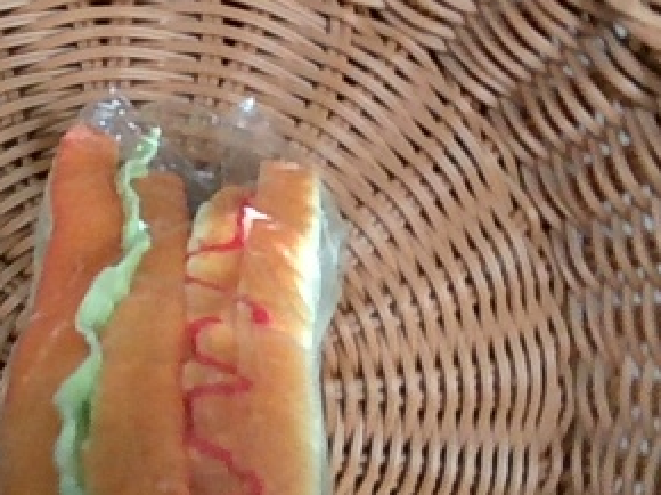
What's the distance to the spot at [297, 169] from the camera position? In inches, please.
5.7 inches
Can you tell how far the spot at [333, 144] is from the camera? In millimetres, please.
210 millimetres
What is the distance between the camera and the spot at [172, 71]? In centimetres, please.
20.3 centimetres
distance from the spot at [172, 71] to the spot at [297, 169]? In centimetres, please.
7.4 centimetres
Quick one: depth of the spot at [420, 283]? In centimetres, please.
22.0 centimetres
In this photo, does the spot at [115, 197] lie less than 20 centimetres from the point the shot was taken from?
yes
